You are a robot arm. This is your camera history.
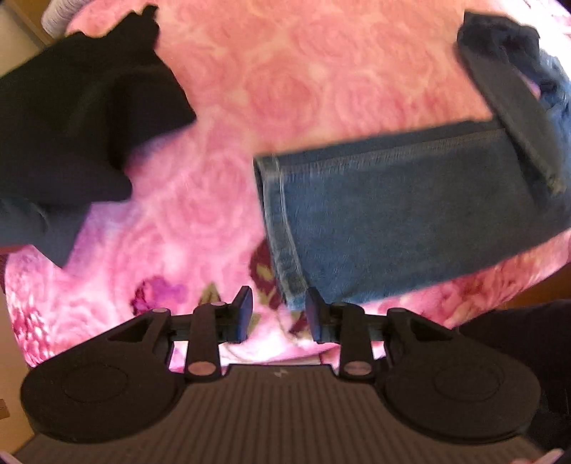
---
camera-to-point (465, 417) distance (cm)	3.7
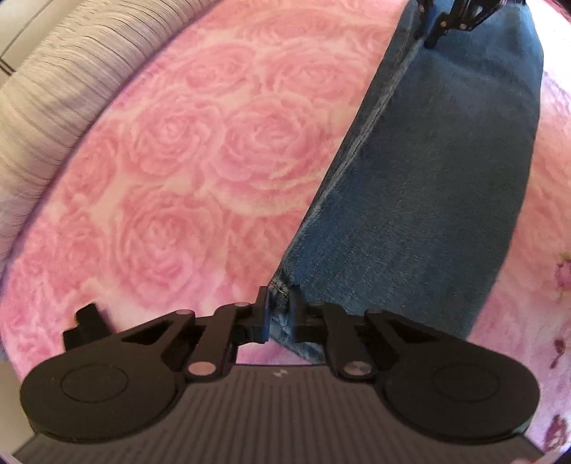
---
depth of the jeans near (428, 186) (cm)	19.5
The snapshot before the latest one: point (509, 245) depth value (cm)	22.7
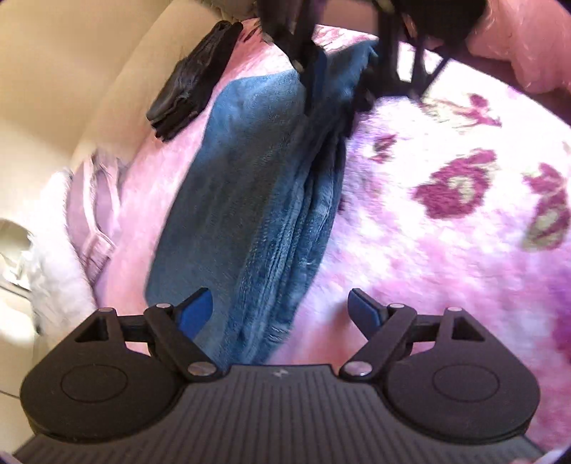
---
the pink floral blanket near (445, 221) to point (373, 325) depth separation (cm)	3.5
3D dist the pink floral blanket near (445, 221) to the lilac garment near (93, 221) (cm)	86.8
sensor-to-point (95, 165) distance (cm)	84.5
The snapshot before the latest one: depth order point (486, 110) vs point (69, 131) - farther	point (69, 131)
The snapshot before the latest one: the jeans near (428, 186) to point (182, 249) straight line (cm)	22.3
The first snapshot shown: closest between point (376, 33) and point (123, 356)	point (123, 356)
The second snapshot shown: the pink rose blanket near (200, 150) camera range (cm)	26.5
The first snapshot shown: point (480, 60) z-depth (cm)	27.9
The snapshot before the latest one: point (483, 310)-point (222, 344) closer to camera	point (222, 344)
